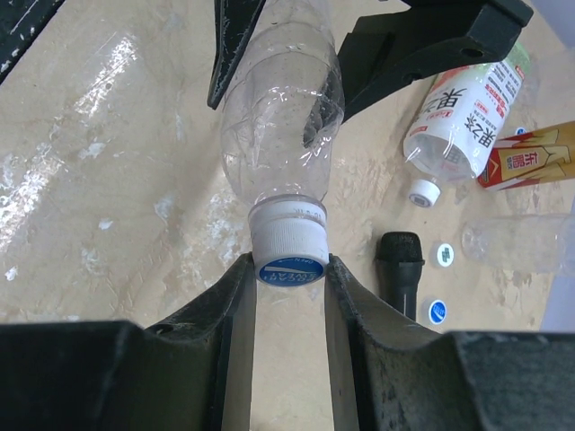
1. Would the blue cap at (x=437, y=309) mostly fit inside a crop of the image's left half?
no
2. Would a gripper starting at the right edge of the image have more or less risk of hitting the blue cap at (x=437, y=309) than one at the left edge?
more
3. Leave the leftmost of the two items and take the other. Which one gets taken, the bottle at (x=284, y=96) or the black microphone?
the black microphone
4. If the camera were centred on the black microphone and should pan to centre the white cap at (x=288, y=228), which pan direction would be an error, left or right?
right
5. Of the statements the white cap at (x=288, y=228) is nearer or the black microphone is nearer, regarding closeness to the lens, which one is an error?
the black microphone is nearer
